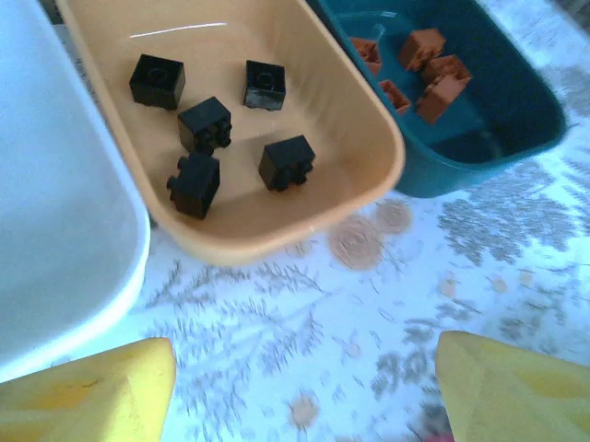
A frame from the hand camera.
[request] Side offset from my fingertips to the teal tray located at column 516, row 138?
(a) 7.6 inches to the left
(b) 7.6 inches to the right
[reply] b
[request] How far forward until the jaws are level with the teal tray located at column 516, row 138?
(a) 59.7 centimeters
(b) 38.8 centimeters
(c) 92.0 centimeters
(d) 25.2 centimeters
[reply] d
